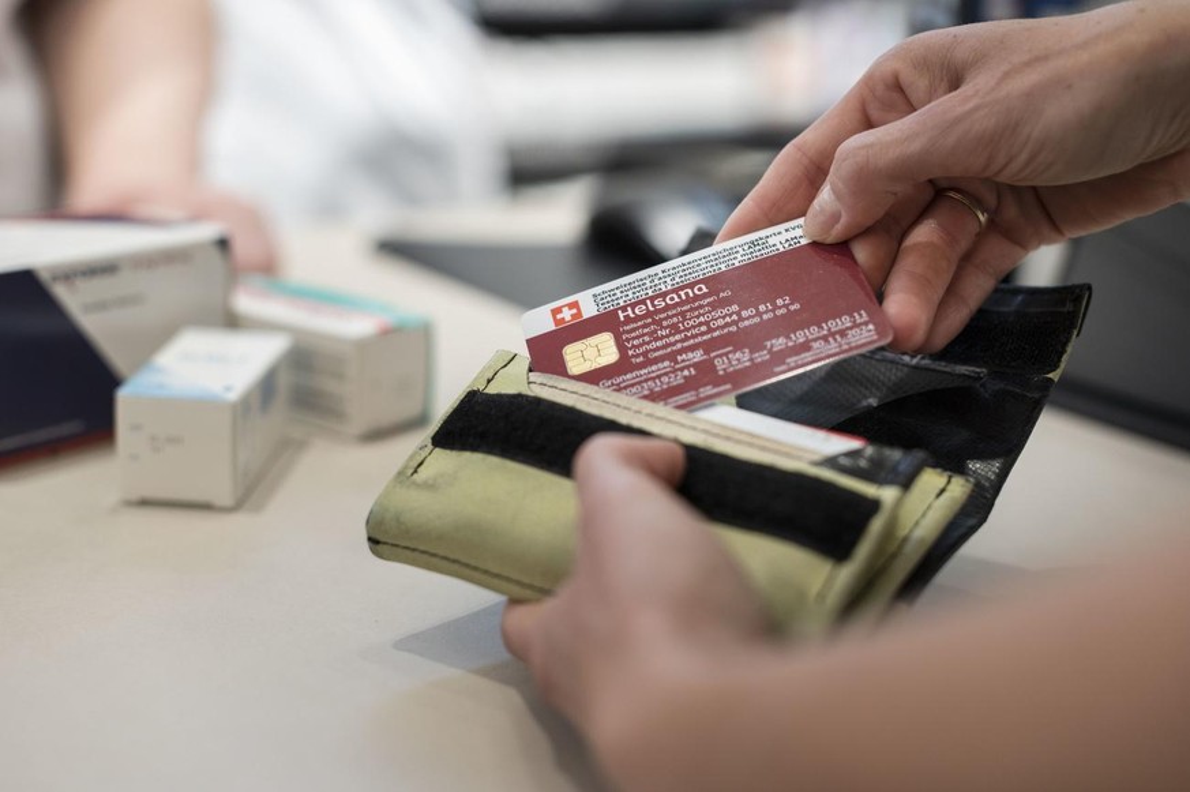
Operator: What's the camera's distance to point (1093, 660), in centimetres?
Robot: Along the camera's viewing axis, point (1093, 660) is 33.1 cm out.
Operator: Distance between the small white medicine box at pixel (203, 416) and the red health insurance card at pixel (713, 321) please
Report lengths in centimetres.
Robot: In the real scene, the small white medicine box at pixel (203, 416) and the red health insurance card at pixel (713, 321) are separated by 16.1 cm, point to point.
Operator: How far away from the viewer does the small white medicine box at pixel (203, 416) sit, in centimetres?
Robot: The small white medicine box at pixel (203, 416) has a depth from the camera of 50.1 cm.
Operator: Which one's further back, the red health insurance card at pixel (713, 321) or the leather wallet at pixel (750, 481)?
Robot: When the red health insurance card at pixel (713, 321) and the leather wallet at pixel (750, 481) are compared by camera distance, the farther is the red health insurance card.
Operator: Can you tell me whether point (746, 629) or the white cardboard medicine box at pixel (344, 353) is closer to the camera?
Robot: Between point (746, 629) and the white cardboard medicine box at pixel (344, 353), the lens is nearest to point (746, 629).
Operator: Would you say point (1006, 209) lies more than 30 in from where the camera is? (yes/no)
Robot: no
